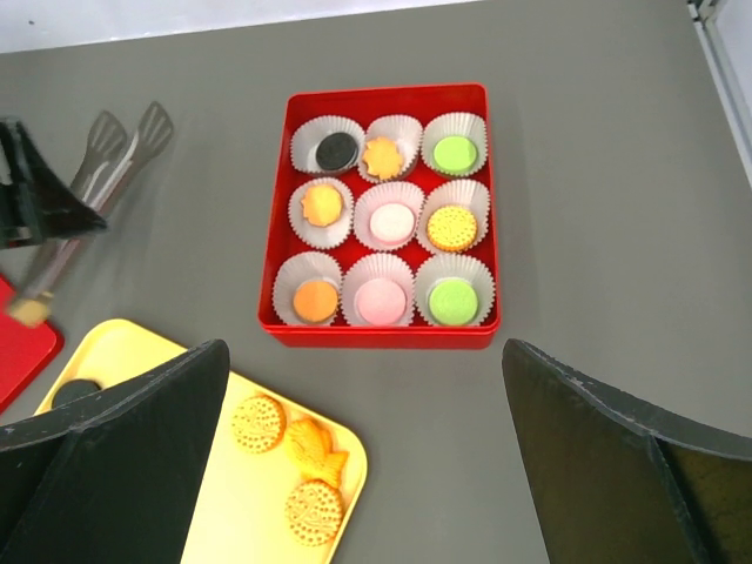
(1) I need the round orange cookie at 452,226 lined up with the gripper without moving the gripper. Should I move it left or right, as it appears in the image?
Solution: Left
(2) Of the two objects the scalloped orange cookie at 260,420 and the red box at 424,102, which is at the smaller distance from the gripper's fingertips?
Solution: The scalloped orange cookie
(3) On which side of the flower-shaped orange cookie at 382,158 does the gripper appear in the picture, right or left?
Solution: Left
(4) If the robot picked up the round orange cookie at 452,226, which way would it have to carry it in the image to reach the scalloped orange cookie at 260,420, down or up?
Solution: Down
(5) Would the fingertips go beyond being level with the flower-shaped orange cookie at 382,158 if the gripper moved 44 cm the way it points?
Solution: Yes
